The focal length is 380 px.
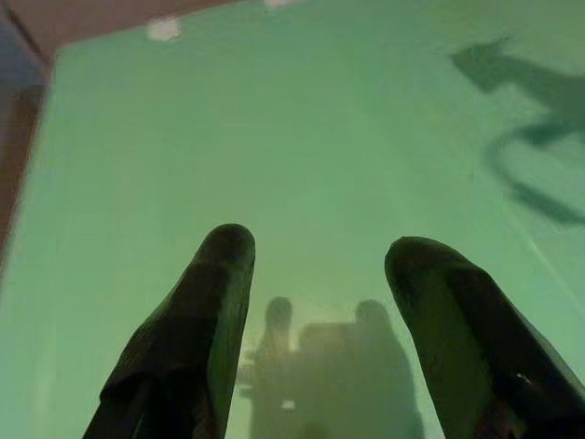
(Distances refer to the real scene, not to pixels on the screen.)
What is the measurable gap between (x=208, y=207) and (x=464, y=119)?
19.3 cm

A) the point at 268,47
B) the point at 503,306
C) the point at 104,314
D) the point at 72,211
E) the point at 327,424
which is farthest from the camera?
the point at 268,47

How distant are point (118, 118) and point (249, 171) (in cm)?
14.6

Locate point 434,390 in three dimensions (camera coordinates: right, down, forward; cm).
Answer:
(3.1, 3.8, 8.3)

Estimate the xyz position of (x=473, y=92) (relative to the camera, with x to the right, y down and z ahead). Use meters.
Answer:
(0.140, -0.098, 0.290)

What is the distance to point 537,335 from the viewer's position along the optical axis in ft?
0.206

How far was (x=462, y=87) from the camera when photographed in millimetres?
295

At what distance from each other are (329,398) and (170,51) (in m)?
0.360

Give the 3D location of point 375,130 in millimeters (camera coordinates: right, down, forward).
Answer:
(62, -66, 280)

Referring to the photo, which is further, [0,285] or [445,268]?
[0,285]

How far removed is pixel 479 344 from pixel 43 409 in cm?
22.1

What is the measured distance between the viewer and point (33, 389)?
202mm

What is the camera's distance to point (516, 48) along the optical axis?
1.034 ft

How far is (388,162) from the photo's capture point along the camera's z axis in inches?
10.22

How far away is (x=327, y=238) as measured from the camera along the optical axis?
23.1 centimetres

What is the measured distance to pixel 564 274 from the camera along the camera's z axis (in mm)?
198

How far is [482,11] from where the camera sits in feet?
1.163

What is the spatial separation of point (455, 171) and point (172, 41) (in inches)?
12.58

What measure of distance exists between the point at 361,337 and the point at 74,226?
209 mm

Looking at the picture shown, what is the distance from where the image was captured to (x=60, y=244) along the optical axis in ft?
0.849

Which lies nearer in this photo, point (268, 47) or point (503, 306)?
point (503, 306)

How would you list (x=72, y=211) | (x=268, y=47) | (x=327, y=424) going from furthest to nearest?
(x=268, y=47), (x=72, y=211), (x=327, y=424)

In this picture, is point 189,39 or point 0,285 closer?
point 0,285
